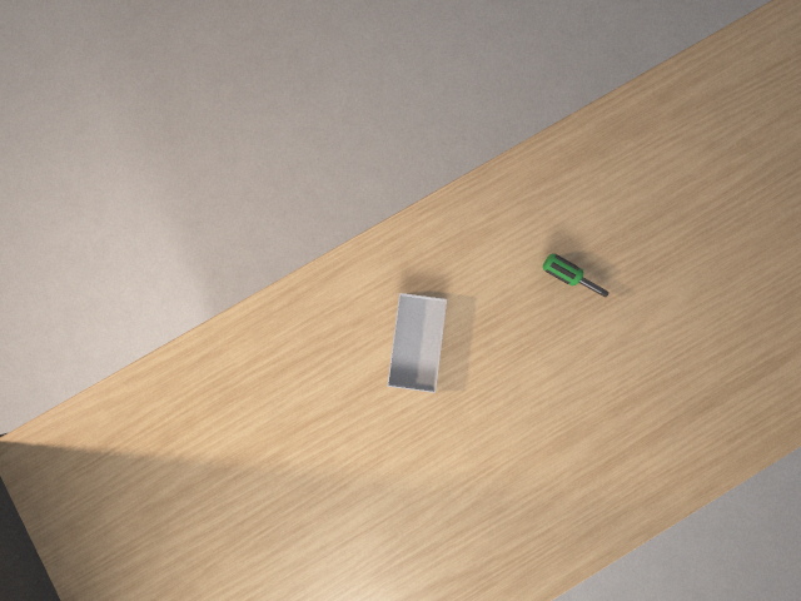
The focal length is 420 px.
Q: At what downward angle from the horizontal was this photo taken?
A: 85 deg
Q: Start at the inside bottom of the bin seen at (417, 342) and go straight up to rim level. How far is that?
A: 2.0 cm
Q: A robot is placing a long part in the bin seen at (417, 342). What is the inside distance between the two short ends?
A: 12.5 cm
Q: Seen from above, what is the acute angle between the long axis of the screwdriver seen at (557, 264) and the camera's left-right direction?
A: 30 deg
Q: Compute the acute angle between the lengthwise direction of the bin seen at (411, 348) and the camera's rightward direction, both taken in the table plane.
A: 82 deg
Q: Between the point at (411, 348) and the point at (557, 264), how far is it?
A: 23.2 cm
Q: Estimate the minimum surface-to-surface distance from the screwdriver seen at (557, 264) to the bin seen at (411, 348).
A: 14.3 cm
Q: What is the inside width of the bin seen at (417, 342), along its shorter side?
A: 6.3 cm
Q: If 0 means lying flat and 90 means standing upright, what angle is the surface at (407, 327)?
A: 0 deg
